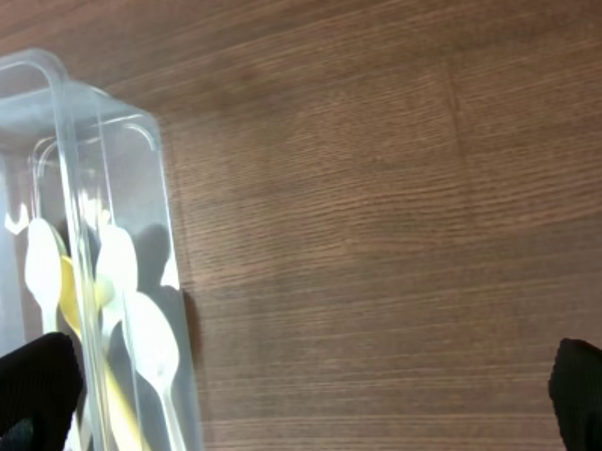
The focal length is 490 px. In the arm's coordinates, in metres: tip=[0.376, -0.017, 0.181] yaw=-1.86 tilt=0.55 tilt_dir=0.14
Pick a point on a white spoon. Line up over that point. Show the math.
White spoon: pixel (153, 346)
Where the gripper would land: (399, 262)
Gap right in the picture ≈ -0.151 m
Gap up in the picture ≈ -0.056 m
Picture right, in the arm's axes = (cos(yaw), sin(yaw)) = (cos(-1.86), sin(-1.86)) = (-0.285, -0.958)
Picture up, in the arm's axes = (-sin(yaw), cos(yaw)) = (0.958, -0.285)
Move = gap right × picture right + gap up × picture up = -0.151 × (-0.285, -0.958) + (-0.056) × (0.958, -0.285) = (-0.011, 0.161) m
Goal = tip + move = (0.376, -0.017) + (-0.011, 0.161) = (0.365, 0.144) m
Length of the move = √((-0.011)² + 0.161²) = 0.161 m
Lined up before the move (within 0.02 m)? 0.161 ≥ 0.02, so no
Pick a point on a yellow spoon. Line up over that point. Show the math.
Yellow spoon: pixel (125, 417)
Where the gripper would land: (399, 262)
Gap right in the picture ≈ -0.174 m
Gap up in the picture ≈ -0.104 m
Picture right, in the arm's axes = (cos(yaw), sin(yaw)) = (cos(-1.86), sin(-1.86)) = (-0.285, -0.958)
Picture up, in the arm's axes = (-sin(yaw), cos(yaw)) = (0.958, -0.285)
Move = gap right × picture right + gap up × picture up = -0.174 × (-0.285, -0.958) + (-0.104) × (0.958, -0.285) = (-0.050, 0.196) m
Goal = tip + move = (0.376, -0.017) + (-0.050, 0.196) = (0.326, 0.179) m
Length of the move = √((-0.050)² + 0.196²) = 0.202 m
Lined up before the move (within 0.02 m)? 0.202 ≥ 0.02, so no
